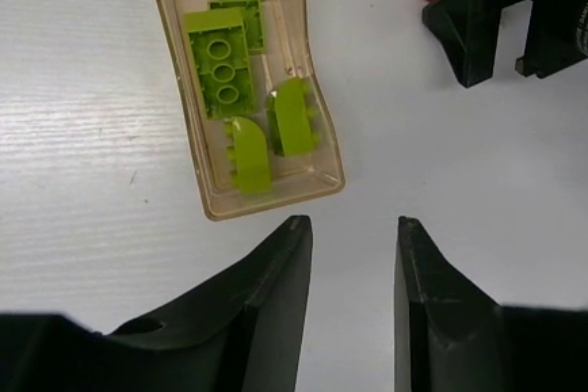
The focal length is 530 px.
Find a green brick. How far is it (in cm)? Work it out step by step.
Pixel: (217, 30)
Edge pixels: (211, 10), (230, 116)
Size in the image = sqrt((230 - 211)^2 + (116 - 10)^2) = 108 px
Real size: about 6.6 cm
Depth = focal length * real size / size in the image = 530 * 6.6 / 108 = 32.4 cm
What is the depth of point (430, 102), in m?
0.388
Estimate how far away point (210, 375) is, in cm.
6.7
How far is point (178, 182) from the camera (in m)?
0.343
